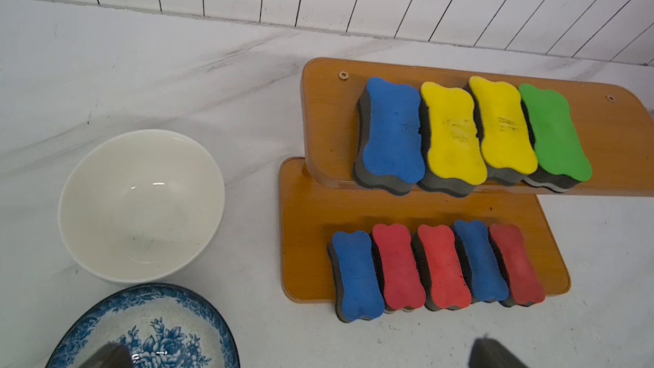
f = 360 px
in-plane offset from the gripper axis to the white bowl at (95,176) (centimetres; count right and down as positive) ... -16, 6
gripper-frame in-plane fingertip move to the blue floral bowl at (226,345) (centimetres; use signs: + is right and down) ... -4, 13
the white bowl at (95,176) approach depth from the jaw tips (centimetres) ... 18
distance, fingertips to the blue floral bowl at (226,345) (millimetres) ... 162
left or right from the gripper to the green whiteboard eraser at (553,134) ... right
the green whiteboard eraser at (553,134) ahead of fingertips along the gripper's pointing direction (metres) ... 0.15
